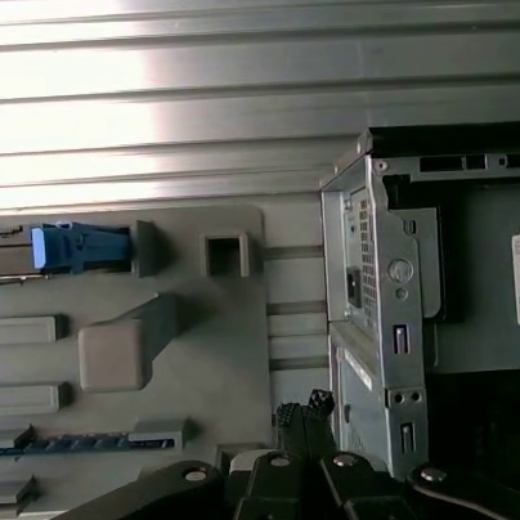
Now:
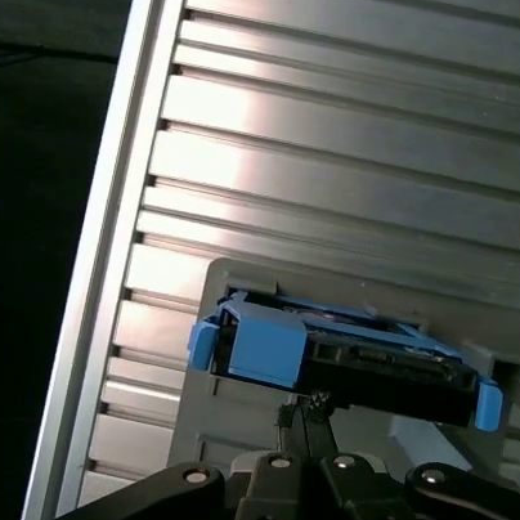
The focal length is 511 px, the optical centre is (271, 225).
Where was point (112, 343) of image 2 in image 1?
out of view
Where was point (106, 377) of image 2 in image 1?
out of view
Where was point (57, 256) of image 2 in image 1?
out of view
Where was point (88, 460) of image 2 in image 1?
out of view
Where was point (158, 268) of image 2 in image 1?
out of view
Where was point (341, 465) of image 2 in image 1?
on the gripper
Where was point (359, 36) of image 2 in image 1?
out of view
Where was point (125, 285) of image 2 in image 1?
out of view
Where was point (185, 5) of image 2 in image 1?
out of view
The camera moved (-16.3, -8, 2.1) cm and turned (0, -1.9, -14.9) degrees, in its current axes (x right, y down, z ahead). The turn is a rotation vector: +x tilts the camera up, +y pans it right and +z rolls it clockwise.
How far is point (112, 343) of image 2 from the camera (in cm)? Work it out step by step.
Same point in image 1: out of view, so can't triangulate
Estimated depth ≈ 34.7 cm
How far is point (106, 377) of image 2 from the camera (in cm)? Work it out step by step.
Same point in image 1: out of view, so can't triangulate
Estimated depth ≈ 34.6 cm
